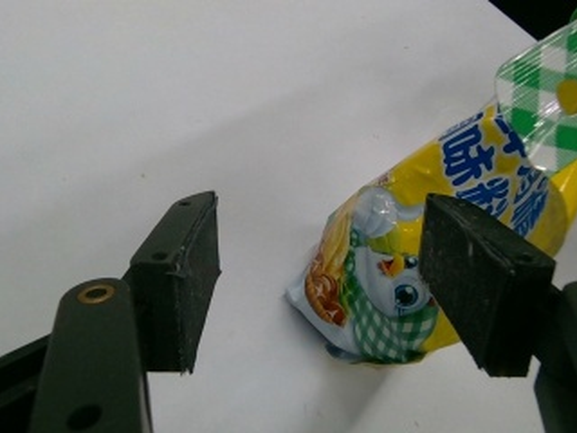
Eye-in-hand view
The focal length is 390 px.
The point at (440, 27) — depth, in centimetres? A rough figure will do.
about 47 centimetres
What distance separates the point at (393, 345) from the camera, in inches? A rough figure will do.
about 7 inches
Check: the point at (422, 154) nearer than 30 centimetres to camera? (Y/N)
Y
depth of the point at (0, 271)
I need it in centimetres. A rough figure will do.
about 19 centimetres
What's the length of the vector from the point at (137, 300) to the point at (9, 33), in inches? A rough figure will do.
about 11 inches
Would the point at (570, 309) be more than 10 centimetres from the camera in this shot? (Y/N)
N
